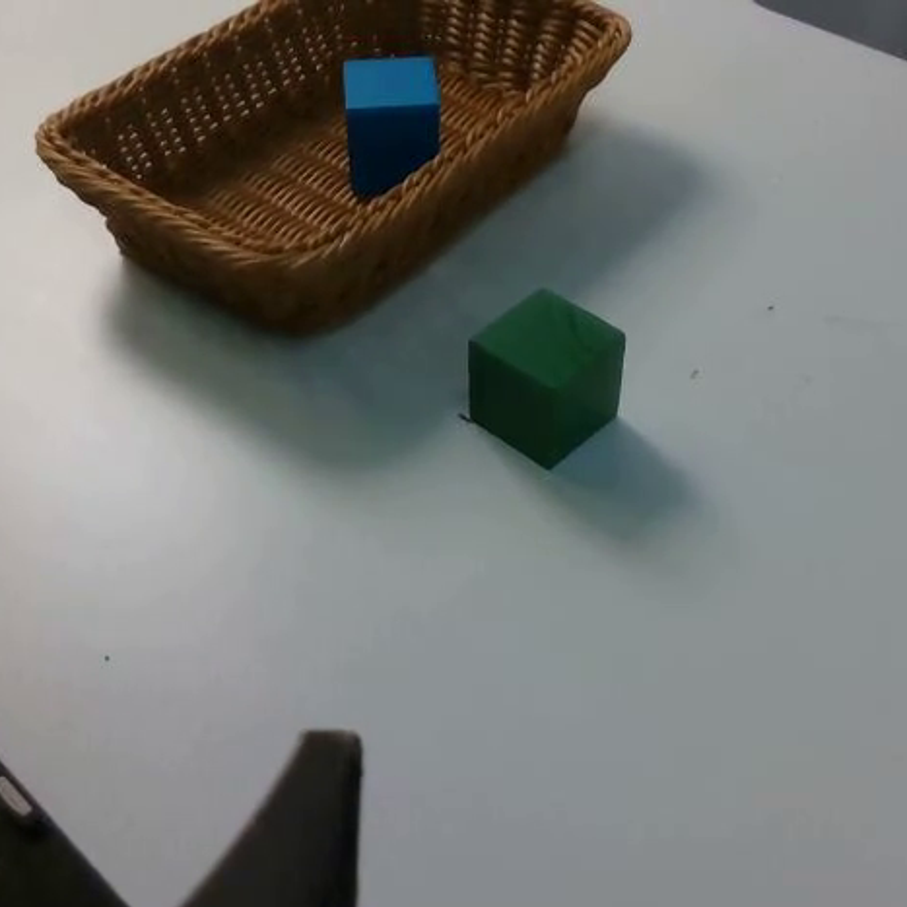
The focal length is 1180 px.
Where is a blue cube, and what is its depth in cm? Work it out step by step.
Position in the image: (391, 92)
Opposite edges: (348, 129), (439, 123)
Size in the image = sqrt((439 - 348)**2 + (129 - 123)**2) = 91 px
Actual size ~ 4.8 cm
Distance = focal length * actual size / size in the image = 1180 * 4.8 / 91 = 62.2 cm
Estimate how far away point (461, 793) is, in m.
0.427
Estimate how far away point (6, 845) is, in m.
1.277
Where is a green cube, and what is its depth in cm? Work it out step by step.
Position in the image: (546, 364)
Opposite edges: (503, 438), (586, 311)
Size in the image = sqrt((586 - 503)**2 + (438 - 311)**2) = 152 px
Actual size ~ 6.7 cm
Distance = focal length * actual size / size in the image = 1180 * 6.7 / 152 = 52.0 cm
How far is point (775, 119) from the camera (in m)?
0.714
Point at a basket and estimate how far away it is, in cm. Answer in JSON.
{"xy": [208, 154], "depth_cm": 68.0}
